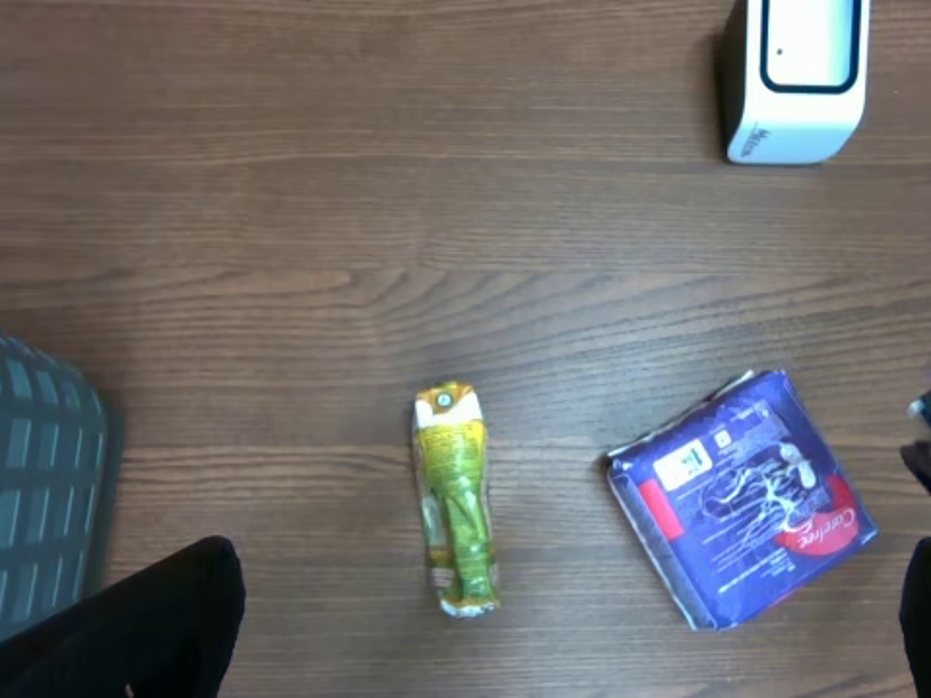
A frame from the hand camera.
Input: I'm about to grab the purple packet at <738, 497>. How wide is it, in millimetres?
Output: 130
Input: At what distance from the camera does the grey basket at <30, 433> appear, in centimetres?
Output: 31.3
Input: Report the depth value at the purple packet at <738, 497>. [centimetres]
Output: 38.4
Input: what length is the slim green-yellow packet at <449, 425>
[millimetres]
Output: 135
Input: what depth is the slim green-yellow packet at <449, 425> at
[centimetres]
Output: 37.8
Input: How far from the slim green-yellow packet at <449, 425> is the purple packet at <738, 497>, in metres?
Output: 0.181
